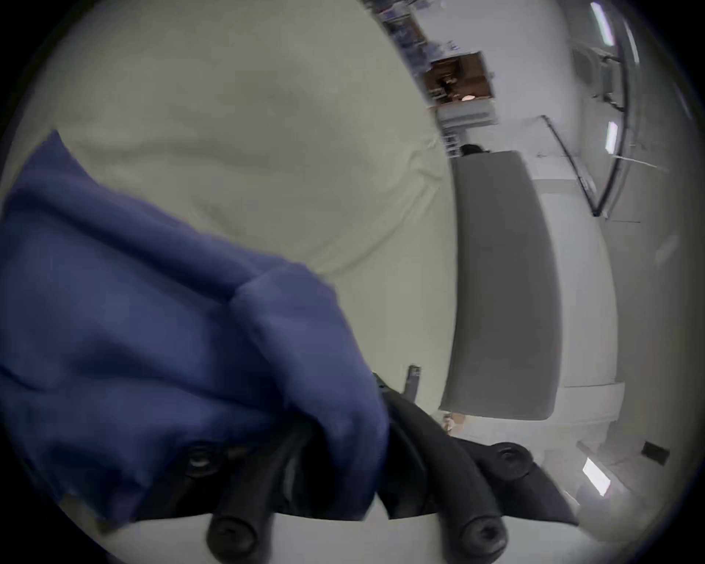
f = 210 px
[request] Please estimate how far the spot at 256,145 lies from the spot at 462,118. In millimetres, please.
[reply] The distance is about 6853 mm.
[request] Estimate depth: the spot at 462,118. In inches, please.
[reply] The depth is 164.1 in.
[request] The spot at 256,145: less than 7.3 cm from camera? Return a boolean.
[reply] false
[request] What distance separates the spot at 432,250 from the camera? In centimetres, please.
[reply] Somewhere near 54.1 cm.
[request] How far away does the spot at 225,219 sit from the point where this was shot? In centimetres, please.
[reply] Somewhere near 12.2 cm.
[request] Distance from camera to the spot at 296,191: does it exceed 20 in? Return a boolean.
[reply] false
